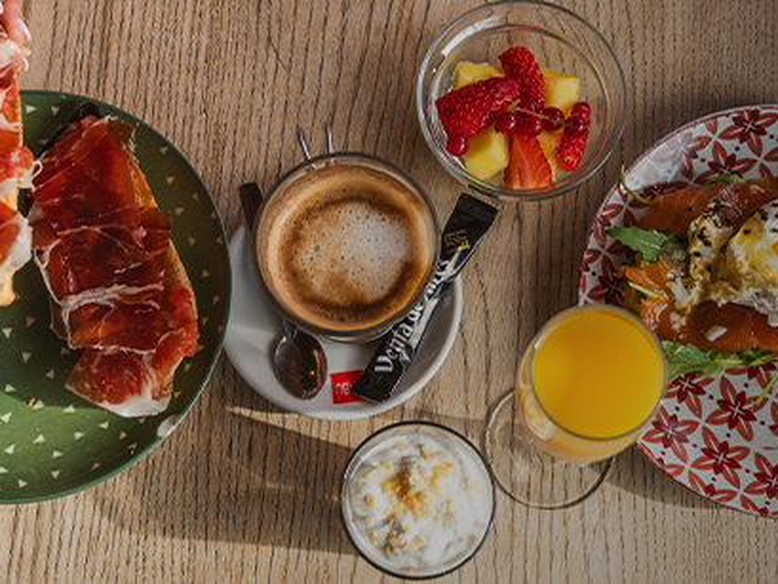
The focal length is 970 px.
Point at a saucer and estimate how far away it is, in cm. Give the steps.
Location: (341, 358)
Edge pixels: (229, 322), (436, 371)
Span in pixels = √((436 - 229)² + (371 - 322)²) = 213 px
True span ≈ 11.8 cm
Distance from the camera = focal length × true span / span in pixels = 970 × 11.8 / 213 = 53.7 cm
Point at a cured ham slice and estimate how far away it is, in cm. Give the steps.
Location: (111, 269)
Edge pixels: (78, 113), (145, 413)
Span in pixels = √((145 - 78)² + (413 - 113)²) = 307 px
True span ≈ 16.7 cm
Distance from the camera = focal length × true span / span in pixels = 970 × 16.7 / 307 = 52.8 cm
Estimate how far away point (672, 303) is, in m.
0.544
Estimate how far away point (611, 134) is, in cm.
57.5
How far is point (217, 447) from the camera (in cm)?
54.2
